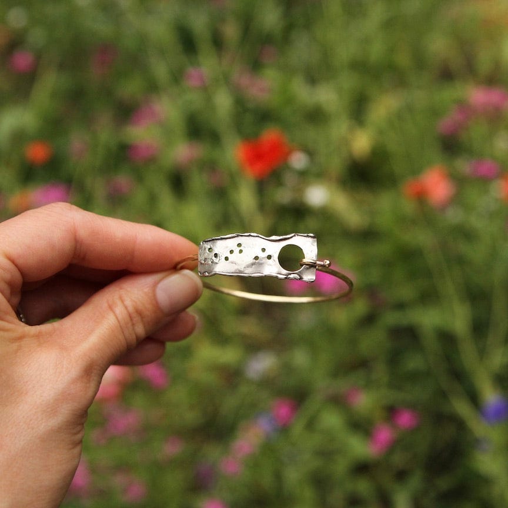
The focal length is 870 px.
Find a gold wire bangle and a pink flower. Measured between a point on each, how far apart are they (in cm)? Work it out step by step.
Gold wire bangle: pixel (281, 298), depth ≈ 36.8 cm
Pink flower: pixel (318, 284), depth ≈ 48.8 cm
Offset across the image ≈ 2.5 cm
Depth offset = 48.8 − 36.8 = 12.0 cm
Total distance = √(offset across the image² + depth offset²) = √(2.5² + 12.0²) = 12.3 cm
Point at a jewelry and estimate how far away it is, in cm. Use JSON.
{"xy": [262, 263], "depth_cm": 30.0}
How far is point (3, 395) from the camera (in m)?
0.28
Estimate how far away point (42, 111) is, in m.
0.66
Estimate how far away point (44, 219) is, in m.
0.32
